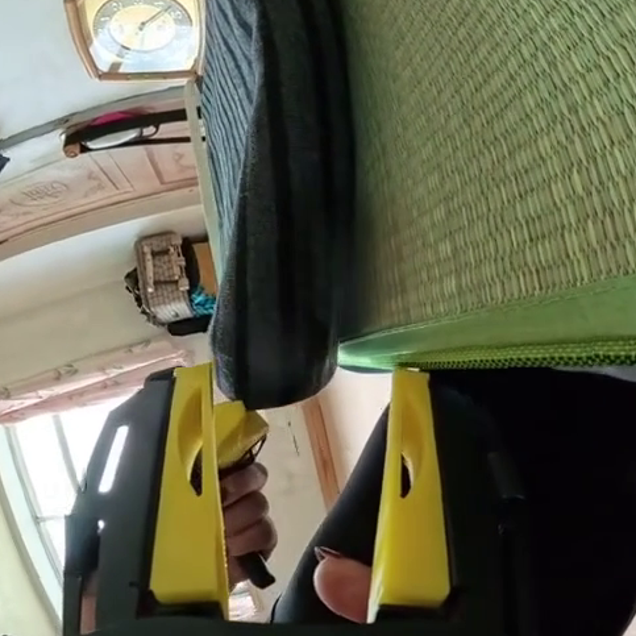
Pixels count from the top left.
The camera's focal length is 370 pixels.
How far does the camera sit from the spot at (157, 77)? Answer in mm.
960 millimetres or so.
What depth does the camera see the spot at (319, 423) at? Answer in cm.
318.4 centimetres.
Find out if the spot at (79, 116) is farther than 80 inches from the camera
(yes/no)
No
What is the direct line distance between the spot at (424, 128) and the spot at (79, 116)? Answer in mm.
Just about 1430 millimetres.
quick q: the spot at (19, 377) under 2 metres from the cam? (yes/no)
No
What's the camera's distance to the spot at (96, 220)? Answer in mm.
1951 millimetres from the camera.
